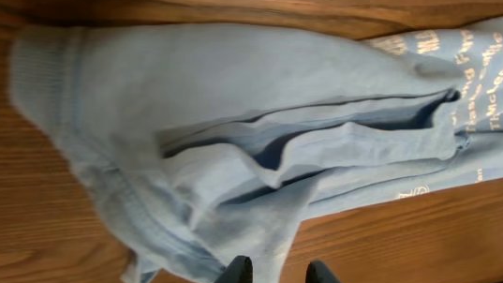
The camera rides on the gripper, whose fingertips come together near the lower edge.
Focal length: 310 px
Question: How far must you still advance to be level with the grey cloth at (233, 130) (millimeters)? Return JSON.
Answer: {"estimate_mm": 90}

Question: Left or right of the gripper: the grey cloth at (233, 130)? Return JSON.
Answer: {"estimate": "left"}

